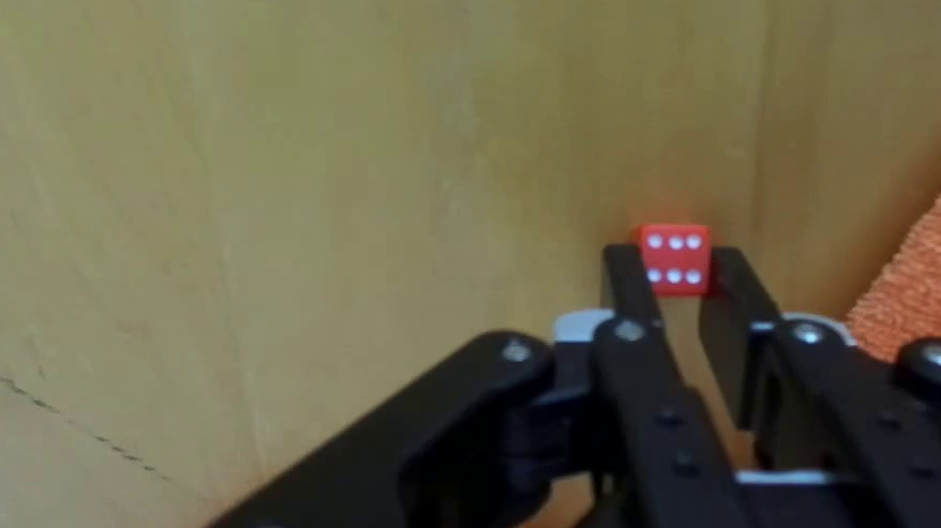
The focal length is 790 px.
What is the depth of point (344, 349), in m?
0.20
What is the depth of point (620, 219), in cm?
18.0
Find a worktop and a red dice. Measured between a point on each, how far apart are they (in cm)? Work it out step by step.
Worktop: pixel (372, 99), depth ≈ 17.2 cm
Red dice: pixel (675, 259), depth ≈ 17.1 cm
Difference across the image ≈ 7.5 cm
Depth difference = 17.2 − 17.1 = 0.1 cm
Total distance = √(difference across the image² + depth difference²) = √(7.5² + 0.1²) = 7.5 cm
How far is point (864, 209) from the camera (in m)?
0.18
